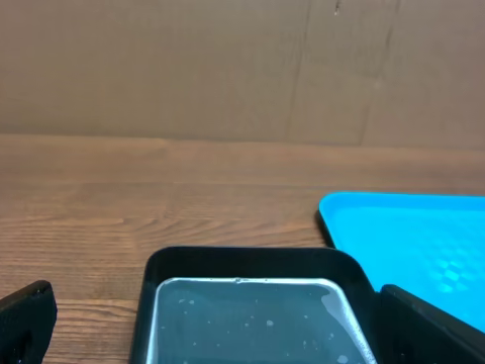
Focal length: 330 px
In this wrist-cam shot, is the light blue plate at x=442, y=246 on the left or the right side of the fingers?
Right.
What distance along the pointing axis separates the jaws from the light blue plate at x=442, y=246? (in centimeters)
Approximately 23.4 centimetres.
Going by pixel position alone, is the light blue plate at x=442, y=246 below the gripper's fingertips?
No.
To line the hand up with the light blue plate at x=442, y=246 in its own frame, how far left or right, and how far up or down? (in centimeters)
26.1 centimetres right, then 15.8 centimetres down.
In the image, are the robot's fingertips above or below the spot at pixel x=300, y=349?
Above.
